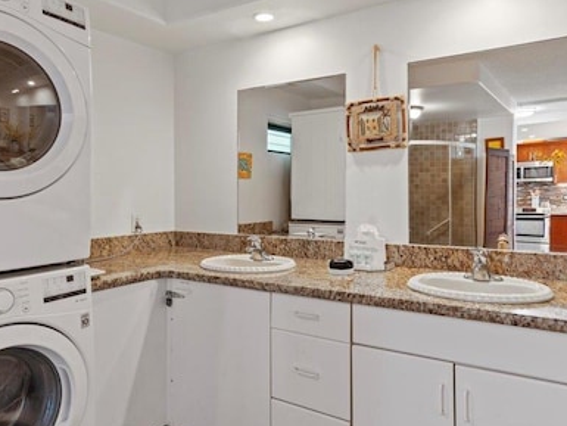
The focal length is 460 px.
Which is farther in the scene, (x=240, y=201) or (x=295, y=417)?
(x=240, y=201)

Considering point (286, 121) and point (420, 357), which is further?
point (286, 121)

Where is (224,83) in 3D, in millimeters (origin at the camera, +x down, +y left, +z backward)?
(-806, 362, -2833)

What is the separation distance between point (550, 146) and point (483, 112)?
315 mm

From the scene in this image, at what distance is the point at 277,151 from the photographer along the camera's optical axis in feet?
8.69

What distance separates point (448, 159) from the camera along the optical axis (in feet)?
6.96

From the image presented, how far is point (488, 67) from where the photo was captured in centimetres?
197

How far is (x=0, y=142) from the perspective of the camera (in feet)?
4.74

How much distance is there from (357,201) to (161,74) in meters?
1.58

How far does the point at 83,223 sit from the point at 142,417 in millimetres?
1067

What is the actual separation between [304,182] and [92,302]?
1248 mm

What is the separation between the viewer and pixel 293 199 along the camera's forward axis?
8.52 ft

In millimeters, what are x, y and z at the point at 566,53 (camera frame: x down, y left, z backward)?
(-648, -1152, -1803)

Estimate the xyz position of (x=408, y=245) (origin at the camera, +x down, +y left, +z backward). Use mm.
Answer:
(153, -604, -2201)

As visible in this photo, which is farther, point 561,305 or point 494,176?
point 494,176

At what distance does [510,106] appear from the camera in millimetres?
1944

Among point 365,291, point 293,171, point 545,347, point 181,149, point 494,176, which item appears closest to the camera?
point 545,347

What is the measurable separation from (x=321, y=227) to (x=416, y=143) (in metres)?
0.68

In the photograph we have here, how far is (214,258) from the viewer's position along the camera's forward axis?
8.14ft

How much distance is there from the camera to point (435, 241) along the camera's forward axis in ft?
7.02

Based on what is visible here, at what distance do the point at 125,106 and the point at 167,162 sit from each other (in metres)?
0.45

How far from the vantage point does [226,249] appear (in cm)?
285

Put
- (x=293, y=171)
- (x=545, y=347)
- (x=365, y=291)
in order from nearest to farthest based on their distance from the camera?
1. (x=545, y=347)
2. (x=365, y=291)
3. (x=293, y=171)
